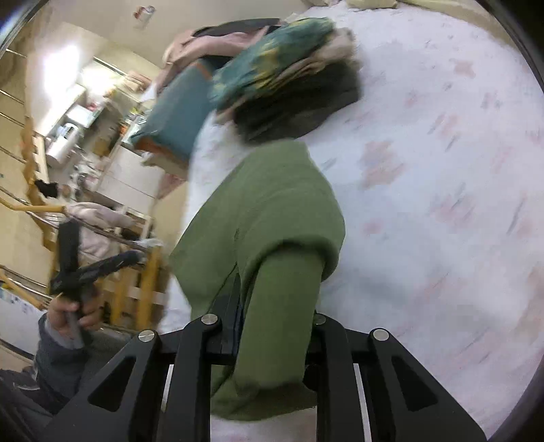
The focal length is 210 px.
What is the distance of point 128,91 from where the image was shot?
2066 mm

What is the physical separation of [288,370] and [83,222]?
158.2cm

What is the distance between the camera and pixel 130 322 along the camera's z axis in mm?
1401

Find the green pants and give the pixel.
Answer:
[272, 211]

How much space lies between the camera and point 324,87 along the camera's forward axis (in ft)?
0.861

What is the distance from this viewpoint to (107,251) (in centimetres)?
121.6

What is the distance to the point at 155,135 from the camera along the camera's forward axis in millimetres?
488

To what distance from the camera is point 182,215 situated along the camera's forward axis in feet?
5.561

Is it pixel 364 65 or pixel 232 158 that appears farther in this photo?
pixel 232 158

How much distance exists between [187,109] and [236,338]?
720 millimetres

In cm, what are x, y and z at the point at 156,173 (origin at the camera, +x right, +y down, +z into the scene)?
(-143.2, -70.7, 250.1)

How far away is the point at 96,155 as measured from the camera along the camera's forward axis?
2155mm

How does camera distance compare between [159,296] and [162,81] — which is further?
[159,296]

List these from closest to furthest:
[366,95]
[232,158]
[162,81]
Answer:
[366,95] < [232,158] < [162,81]

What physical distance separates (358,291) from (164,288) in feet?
5.491

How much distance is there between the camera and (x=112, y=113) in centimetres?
223.1

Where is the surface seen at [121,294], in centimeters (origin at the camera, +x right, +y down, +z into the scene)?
(-113.8, 55.4, 134.9)

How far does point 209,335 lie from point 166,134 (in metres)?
0.595
